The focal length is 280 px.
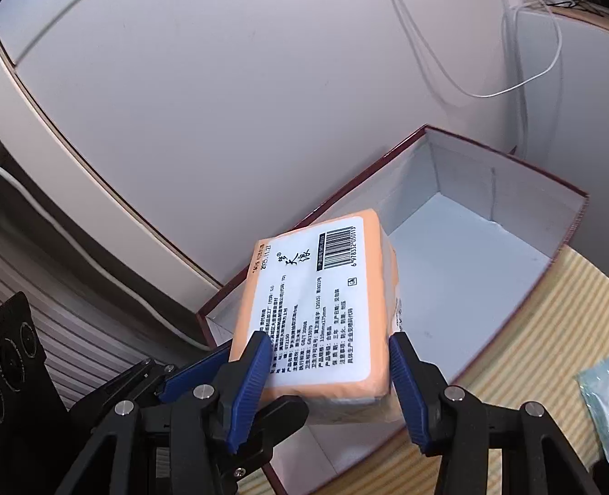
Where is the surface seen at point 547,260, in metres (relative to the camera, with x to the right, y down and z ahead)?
(0.243, 0.009, 0.206)

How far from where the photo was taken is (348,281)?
0.411ft

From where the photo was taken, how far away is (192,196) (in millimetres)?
231

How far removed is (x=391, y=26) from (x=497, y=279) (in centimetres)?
28.9

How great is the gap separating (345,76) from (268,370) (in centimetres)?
26.1

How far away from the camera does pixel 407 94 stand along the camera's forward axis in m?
0.28

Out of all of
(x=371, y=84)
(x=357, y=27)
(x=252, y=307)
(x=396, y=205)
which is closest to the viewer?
(x=252, y=307)

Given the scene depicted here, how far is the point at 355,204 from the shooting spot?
0.889 ft

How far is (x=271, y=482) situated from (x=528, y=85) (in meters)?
0.67

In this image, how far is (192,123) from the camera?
0.20 meters

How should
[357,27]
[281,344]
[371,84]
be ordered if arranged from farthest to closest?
[371,84] → [357,27] → [281,344]

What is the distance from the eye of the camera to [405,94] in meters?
0.28

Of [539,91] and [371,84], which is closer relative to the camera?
[371,84]

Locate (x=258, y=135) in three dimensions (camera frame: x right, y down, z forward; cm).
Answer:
(-4.2, -9.9, 23.4)

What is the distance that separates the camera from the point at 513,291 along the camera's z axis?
21.2cm

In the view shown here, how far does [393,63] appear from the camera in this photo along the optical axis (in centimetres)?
25.1

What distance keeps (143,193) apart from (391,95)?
269 mm

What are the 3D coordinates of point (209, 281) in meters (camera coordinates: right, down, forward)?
(-0.099, 0.034, 0.281)

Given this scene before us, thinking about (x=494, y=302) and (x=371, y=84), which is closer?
(x=494, y=302)

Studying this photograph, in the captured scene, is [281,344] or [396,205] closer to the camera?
[281,344]

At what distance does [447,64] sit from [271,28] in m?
0.24

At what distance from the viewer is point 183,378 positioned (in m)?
0.13

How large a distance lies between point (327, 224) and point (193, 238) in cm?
14.8
